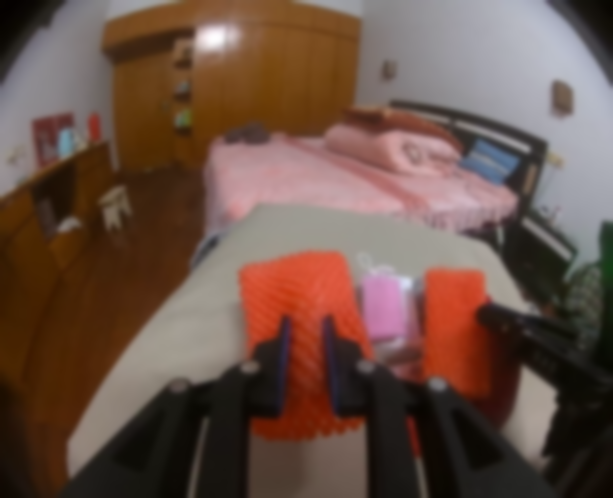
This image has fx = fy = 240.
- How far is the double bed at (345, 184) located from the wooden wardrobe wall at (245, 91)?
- 2.527 metres
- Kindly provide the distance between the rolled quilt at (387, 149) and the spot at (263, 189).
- 0.658 metres
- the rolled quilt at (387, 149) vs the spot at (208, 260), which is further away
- the rolled quilt at (387, 149)
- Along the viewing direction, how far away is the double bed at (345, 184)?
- 0.837 metres
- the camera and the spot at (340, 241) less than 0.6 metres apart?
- yep
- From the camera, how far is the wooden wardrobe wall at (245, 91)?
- 2.312 metres
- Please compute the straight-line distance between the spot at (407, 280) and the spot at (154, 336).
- 0.295 metres
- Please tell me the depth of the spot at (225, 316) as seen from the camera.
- 0.249 metres
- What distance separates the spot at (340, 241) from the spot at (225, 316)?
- 0.227 metres
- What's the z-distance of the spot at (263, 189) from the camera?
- 0.724 metres
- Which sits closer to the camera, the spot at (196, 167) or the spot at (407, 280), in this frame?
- the spot at (407, 280)
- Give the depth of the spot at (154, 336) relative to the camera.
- 0.211 metres
